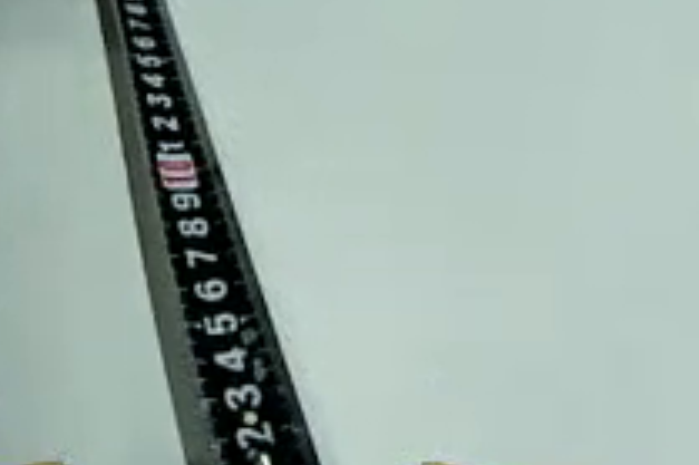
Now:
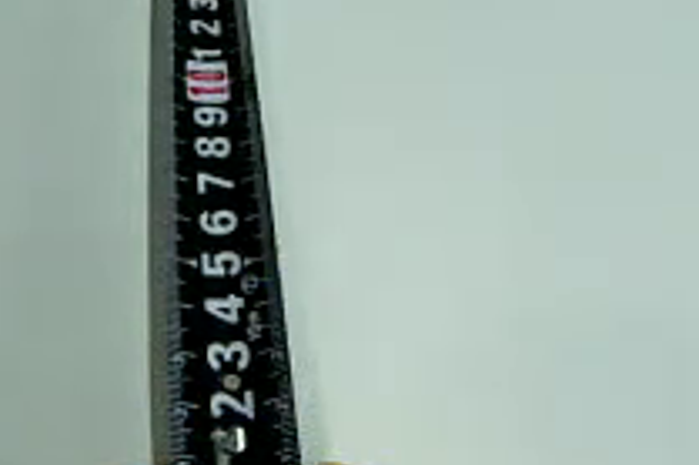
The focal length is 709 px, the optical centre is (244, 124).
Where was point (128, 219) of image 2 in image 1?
[133, 298]
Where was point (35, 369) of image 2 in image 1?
[66, 433]
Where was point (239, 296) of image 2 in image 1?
[241, 347]
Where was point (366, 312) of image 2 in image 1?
[341, 341]
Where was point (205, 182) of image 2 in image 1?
[193, 257]
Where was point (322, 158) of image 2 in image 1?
[281, 216]
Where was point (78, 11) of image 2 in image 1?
[41, 109]
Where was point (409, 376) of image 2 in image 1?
[387, 388]
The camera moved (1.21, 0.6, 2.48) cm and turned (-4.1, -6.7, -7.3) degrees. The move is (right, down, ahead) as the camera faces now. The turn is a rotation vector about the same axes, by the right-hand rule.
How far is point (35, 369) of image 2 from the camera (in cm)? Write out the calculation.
In image 1: (66, 433)
Lens distortion: too large to triangulate
Depth ≈ 14.1 cm
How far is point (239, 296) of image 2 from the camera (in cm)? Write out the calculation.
In image 1: (241, 347)
Lens distortion: too large to triangulate
Depth ≈ 13.4 cm
